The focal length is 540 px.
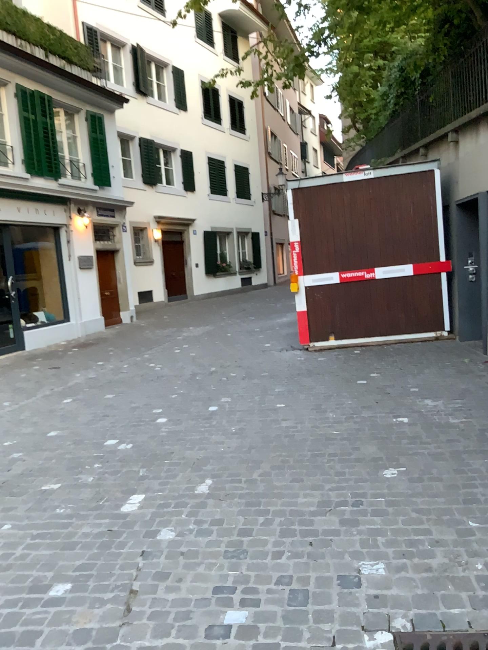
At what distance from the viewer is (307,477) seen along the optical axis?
3.35 m

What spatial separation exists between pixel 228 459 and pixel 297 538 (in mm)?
1244

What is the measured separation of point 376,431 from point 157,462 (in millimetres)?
1642

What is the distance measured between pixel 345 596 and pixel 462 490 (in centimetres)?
115

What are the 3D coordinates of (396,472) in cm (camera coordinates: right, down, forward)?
(93, 94, 329)

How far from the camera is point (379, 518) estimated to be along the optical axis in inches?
108

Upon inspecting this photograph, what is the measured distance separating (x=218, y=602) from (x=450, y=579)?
37.5 inches

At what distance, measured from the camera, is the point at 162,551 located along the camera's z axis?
103 inches

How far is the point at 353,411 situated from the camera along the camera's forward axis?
4684 millimetres

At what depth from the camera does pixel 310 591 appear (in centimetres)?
221

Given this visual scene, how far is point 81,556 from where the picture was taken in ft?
8.67

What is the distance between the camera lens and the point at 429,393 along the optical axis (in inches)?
193

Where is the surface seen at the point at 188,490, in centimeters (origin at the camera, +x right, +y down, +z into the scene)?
(-34, 106, 333)

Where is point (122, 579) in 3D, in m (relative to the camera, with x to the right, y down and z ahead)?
(-0.54, 1.16, 2.41)

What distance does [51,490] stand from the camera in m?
3.56

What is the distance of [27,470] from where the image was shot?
13.1ft
